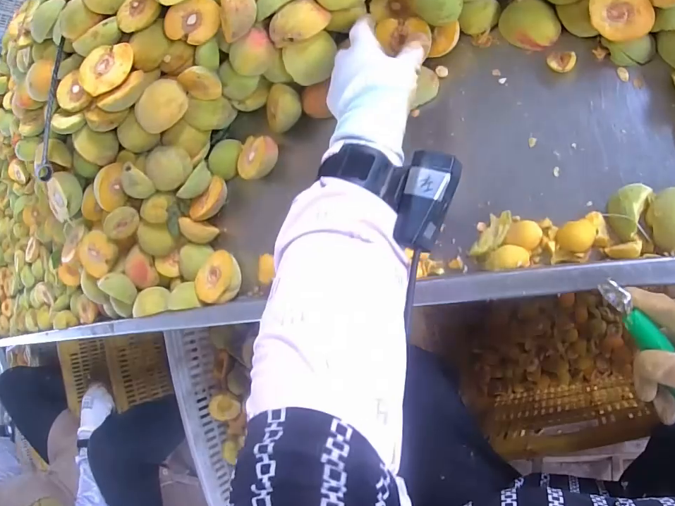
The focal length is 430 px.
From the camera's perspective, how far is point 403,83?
0.340 meters

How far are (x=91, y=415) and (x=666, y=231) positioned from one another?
1.157m

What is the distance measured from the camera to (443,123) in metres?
0.418

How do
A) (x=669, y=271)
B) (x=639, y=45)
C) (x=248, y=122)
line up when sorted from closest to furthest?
(x=669, y=271), (x=639, y=45), (x=248, y=122)

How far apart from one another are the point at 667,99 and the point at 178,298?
0.593 metres

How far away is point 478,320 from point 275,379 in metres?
0.587

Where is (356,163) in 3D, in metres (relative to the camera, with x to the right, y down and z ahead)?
(0.012, -0.062, 0.298)

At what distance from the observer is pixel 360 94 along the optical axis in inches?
13.34

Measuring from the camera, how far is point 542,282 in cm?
31.6

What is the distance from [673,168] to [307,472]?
390 mm

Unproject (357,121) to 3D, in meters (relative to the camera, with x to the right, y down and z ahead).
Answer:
(0.012, -0.104, 0.334)

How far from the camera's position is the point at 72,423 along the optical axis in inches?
44.02

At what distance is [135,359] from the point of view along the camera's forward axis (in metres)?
1.058

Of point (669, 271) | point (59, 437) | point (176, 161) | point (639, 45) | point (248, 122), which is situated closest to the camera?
point (669, 271)

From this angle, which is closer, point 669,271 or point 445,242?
point 669,271

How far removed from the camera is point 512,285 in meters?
0.326

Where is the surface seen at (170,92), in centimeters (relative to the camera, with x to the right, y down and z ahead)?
(-19.5, -18.3, 44.1)

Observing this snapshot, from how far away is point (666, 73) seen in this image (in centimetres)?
30.3

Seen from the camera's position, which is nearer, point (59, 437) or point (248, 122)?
point (248, 122)

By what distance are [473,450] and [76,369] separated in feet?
4.165

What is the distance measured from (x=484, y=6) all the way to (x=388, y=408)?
395 mm

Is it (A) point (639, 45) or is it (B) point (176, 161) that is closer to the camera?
(A) point (639, 45)

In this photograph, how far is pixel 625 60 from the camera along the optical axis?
0.320 m
